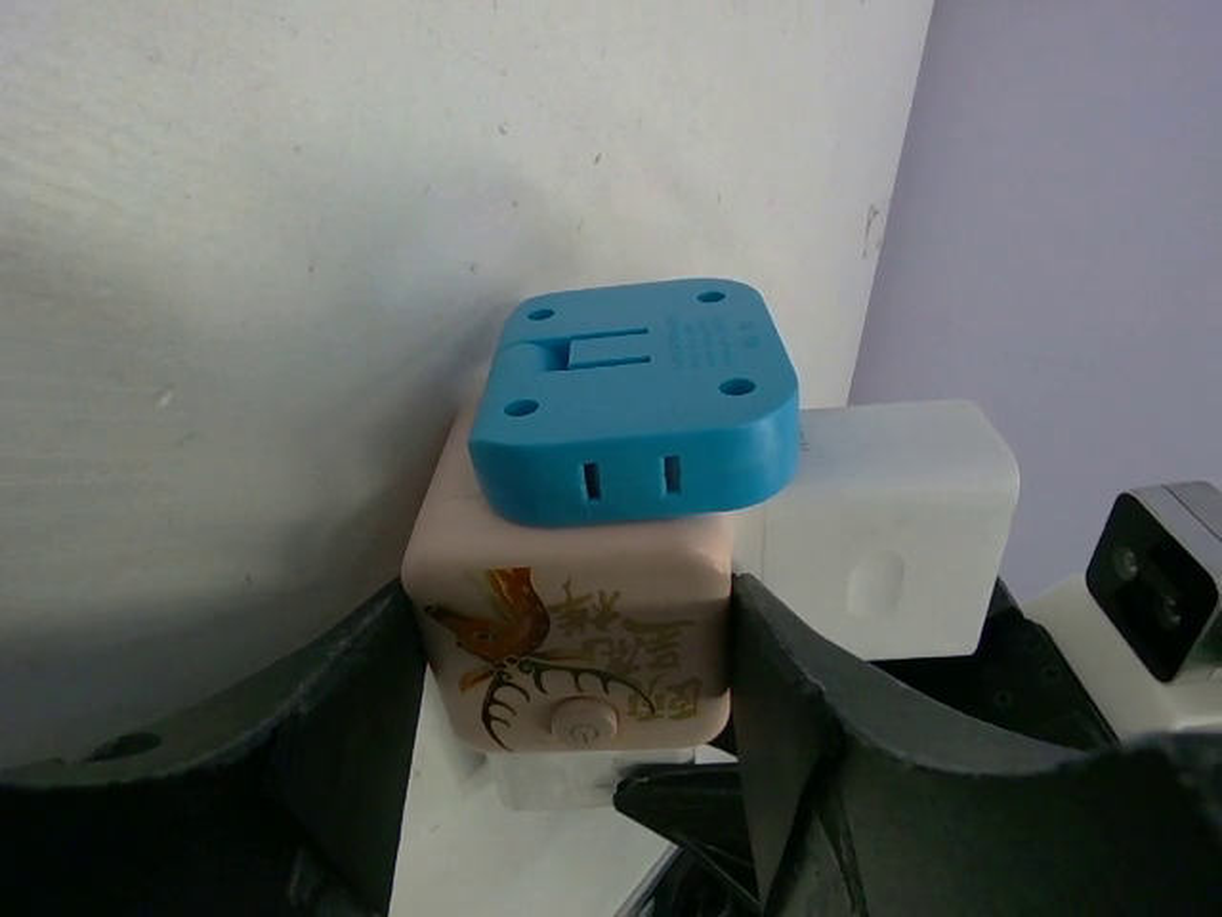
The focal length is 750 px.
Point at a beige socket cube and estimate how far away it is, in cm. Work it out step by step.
Pixel: (575, 639)
Edge pixels: (403, 579), (729, 587)
Size in the image = √((729 − 403)² + (587 − 579)²) = 326 px
True size ≈ 5.6 cm
Distance = focal length × true size ÷ size in the image = 750 × 5.6 ÷ 326 = 12.9 cm
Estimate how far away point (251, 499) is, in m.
0.123
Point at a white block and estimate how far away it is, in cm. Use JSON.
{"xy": [881, 545], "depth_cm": 15.0}
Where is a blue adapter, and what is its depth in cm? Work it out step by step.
Pixel: (638, 402)
Edge pixels: (477, 419), (796, 385)
Size in the image = √((796 − 477)² + (419 − 385)²) = 321 px
True size ≈ 5.3 cm
Distance = focal length × true size ÷ size in the image = 750 × 5.3 ÷ 321 = 12.4 cm
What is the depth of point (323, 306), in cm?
12.9
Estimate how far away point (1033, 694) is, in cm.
20.4
